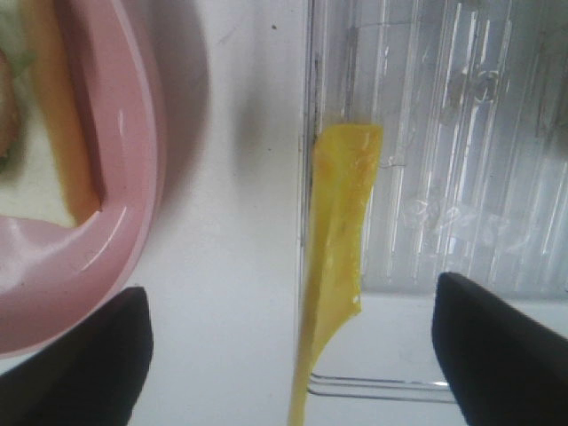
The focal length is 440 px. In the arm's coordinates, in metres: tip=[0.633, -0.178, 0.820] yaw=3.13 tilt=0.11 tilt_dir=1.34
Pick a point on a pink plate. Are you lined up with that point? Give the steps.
Pink plate: pixel (59, 272)
Spot straight below the gripper: (284, 188)
Error right in the picture ≈ -0.100 m
Error up in the picture ≈ -0.039 m
Picture right, in the arm's axes = (cos(yaw), sin(yaw)) = (cos(3.13), sin(3.13)) = (-1.000, 0.012)
Picture up, in the arm's axes = (-sin(yaw), cos(yaw)) = (-0.012, -1.000)
Move = error right × picture right + error up × picture up = -0.100 × (-1.000, 0.012) + (-0.039) × (-0.012, -1.000) = (0.100, 0.038) m
Goal = tip + move = (0.633, -0.178) + (0.100, 0.038) = (0.733, -0.140) m
Distance to move = √(0.100² + 0.038²) = 0.107 m
Lined up (within 0.02 m)? 0.107 ≥ 0.02, so no
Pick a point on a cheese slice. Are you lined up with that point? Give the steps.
Cheese slice: pixel (348, 148)
Spot straight below the gripper: (284, 188)
Error right in the picture ≈ 0.024 m
Error up in the picture ≈ 0.021 m
Picture right, in the arm's axes = (cos(yaw), sin(yaw)) = (cos(3.13), sin(3.13)) = (-1.000, 0.012)
Picture up, in the arm's axes = (-sin(yaw), cos(yaw)) = (-0.012, -1.000)
Move = error right × picture right + error up × picture up = 0.024 × (-1.000, 0.012) + 0.021 × (-0.012, -1.000) = (-0.024, -0.021) m
Goal = tip + move = (0.633, -0.178) + (-0.024, -0.021) = (0.609, -0.199) m
Distance to move = √((-0.024)² + (-0.021)²) = 0.032 m
Lined up (within 0.02 m)? 0.032 ≥ 0.02, so no
